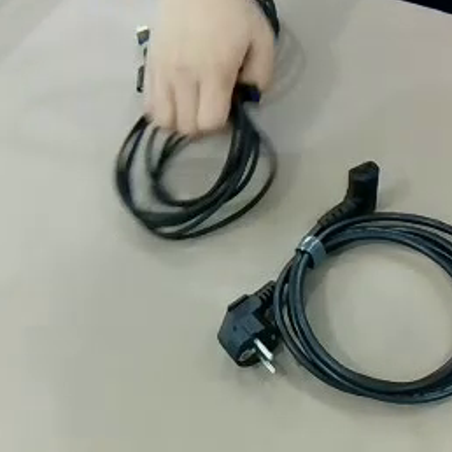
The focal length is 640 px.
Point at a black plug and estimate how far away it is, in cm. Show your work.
Pixel: (247, 333)
Endpoints: (247, 295), (247, 365)
Apparent size = 365 − 295 = 70 px
True size ≈ 4.9 cm
Distance from the camera = focal length × true size ÷ apparent size = 640 × 4.9 ÷ 70 = 44.8 cm
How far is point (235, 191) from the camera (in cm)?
50.8
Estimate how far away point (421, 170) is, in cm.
47.8
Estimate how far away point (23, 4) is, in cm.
78.4
